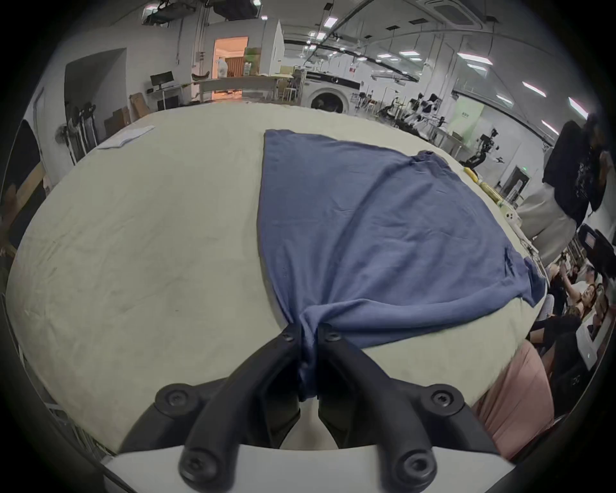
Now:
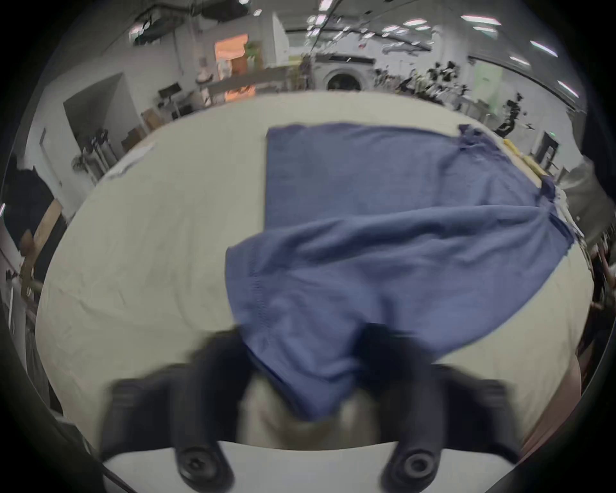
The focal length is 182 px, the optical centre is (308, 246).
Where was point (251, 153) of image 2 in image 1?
[253, 147]
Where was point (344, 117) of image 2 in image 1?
[328, 132]
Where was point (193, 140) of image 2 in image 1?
[197, 128]
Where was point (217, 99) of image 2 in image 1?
[205, 96]
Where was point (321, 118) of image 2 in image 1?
[309, 130]
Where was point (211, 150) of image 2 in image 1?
[217, 139]
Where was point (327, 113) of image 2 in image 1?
[314, 127]
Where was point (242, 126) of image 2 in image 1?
[242, 125]
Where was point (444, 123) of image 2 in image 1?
[412, 147]
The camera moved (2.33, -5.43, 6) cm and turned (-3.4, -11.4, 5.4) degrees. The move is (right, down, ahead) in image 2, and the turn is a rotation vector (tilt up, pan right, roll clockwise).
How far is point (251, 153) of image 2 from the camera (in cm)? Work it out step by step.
Same point in image 1: (253, 147)
Lens distortion: too large to triangulate
Estimated depth ≈ 23.0 cm
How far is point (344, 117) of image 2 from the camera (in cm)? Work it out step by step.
Same point in image 1: (328, 132)
Lens distortion: too large to triangulate
Estimated depth ≈ 31.9 cm
